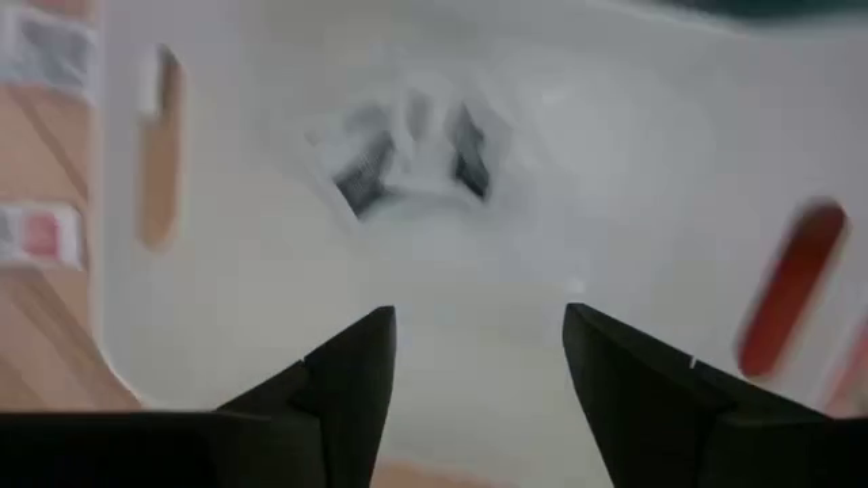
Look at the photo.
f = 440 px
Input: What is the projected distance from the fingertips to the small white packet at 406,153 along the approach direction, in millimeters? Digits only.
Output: 76
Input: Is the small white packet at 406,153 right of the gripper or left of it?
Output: left
